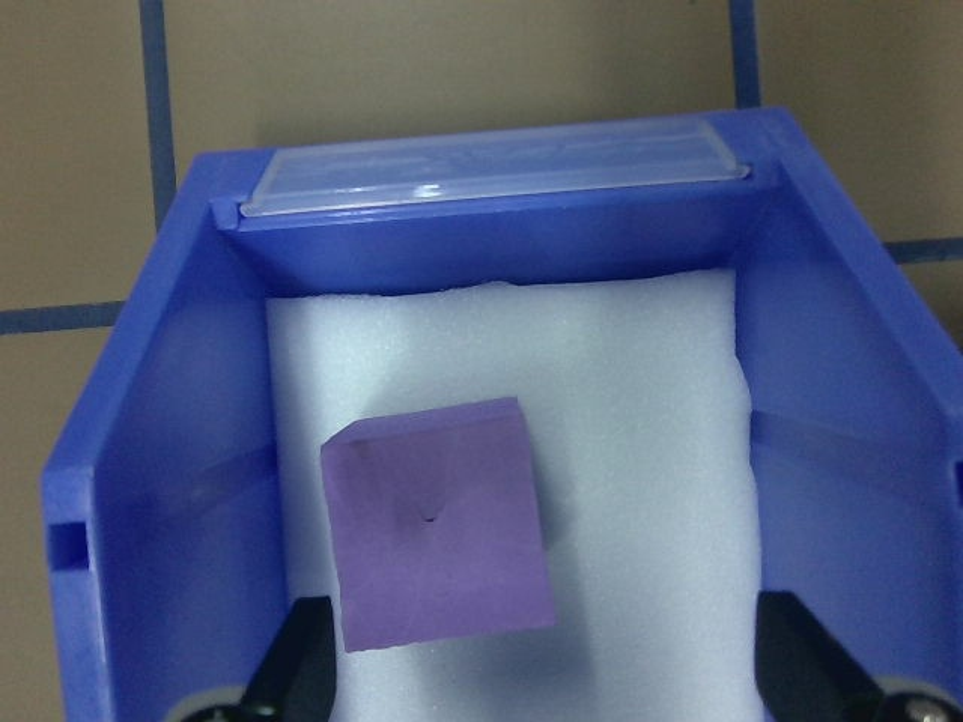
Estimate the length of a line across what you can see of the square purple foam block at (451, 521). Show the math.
Actual size ≈ 5.8 cm
Opposite edges: (333, 537), (537, 510)
Size in pixels = √((537 − 333)² + (537 − 510)²) = 206 px
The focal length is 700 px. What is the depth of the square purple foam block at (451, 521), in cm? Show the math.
Depth = focal length × actual size ÷ size in pixels = 700 × 5.8 ÷ 206 = 19.7 cm
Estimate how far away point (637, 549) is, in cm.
25.1
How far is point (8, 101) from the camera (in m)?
0.287
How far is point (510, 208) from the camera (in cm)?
21.7
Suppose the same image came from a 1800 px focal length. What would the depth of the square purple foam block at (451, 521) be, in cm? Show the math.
Depth = focal length × actual size ÷ size in pixels = 1800 × 5.8 ÷ 206 = 50.7 cm
